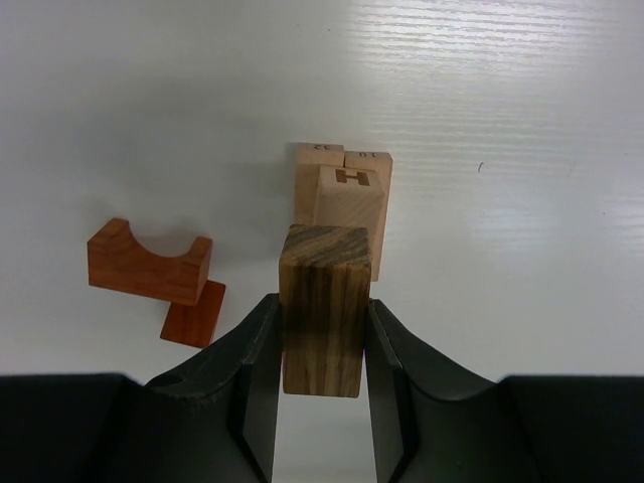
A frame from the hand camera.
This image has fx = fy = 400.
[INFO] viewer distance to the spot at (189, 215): 231 mm
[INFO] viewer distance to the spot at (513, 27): 183 mm
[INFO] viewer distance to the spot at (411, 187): 223 mm
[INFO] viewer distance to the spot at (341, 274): 120 mm
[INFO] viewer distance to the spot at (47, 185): 221 mm
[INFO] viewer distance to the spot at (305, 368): 137 mm
